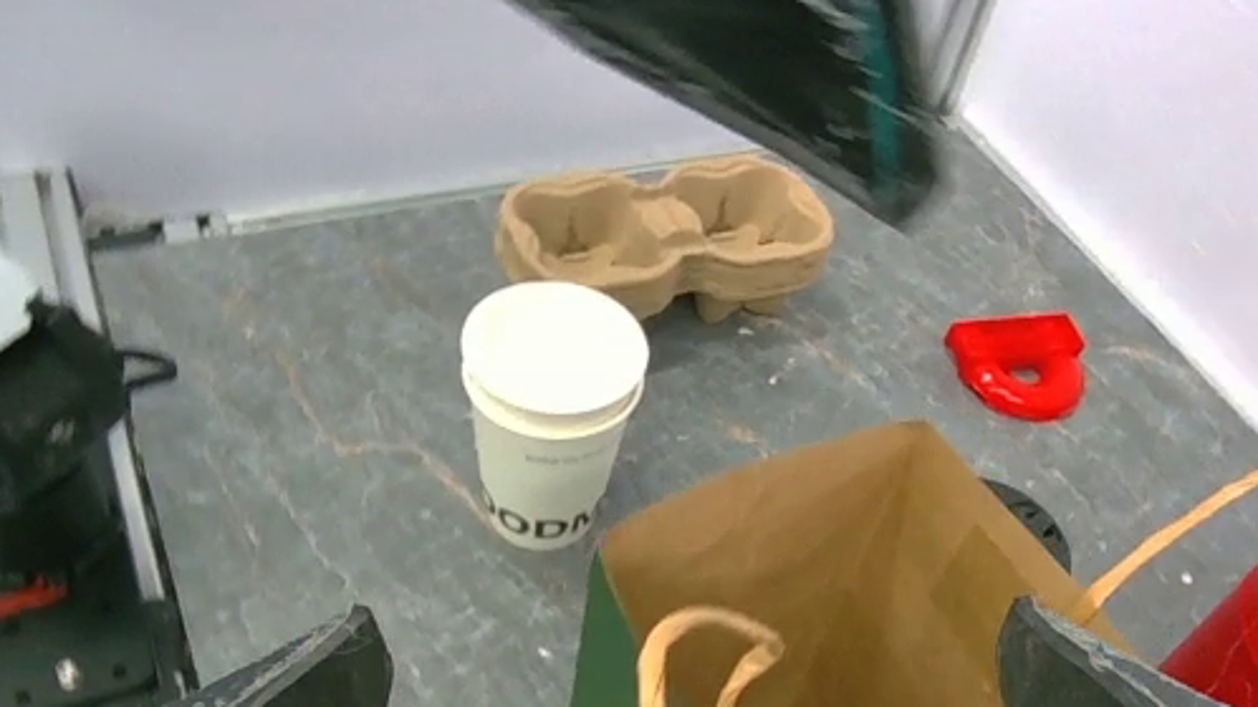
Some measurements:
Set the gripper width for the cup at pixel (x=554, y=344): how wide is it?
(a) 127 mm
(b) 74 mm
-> (b)
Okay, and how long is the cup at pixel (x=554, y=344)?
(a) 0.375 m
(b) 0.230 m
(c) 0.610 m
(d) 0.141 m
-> (d)
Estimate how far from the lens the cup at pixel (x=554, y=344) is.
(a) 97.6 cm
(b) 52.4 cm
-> (b)
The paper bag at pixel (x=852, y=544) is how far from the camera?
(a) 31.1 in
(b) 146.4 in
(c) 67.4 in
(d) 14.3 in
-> (d)
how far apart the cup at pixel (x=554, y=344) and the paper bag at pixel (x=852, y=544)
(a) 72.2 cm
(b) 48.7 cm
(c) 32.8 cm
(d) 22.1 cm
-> (d)
